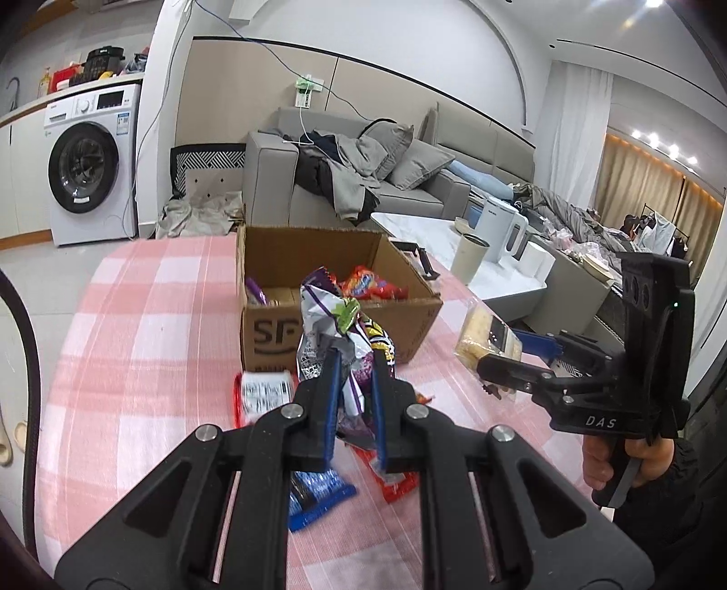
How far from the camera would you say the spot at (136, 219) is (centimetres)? 125.0 centimetres.
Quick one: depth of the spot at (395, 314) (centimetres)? 29.6 centimetres.
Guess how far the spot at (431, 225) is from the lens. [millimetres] 1283 millimetres.
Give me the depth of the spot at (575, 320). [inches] 39.9 inches.
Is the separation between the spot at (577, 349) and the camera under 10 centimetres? Nope.
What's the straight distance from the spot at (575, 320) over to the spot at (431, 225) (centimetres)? 85.8 centimetres.
